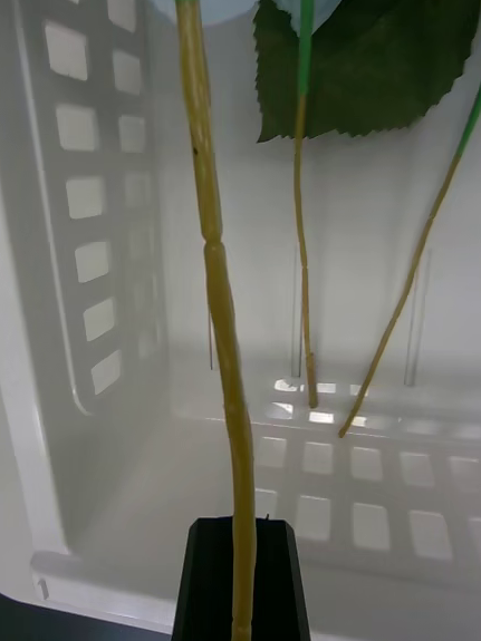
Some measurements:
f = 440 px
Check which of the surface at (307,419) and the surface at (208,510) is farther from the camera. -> the surface at (307,419)
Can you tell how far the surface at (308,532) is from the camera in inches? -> 7.5 in
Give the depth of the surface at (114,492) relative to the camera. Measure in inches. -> 8.2 in
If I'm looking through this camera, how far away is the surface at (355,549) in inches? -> 7.2 in
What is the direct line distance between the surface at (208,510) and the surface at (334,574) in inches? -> 2.4 in
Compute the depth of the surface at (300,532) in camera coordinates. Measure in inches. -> 7.5 in
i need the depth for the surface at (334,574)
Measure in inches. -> 6.8 in
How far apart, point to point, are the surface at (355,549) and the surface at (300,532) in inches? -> 0.9 in
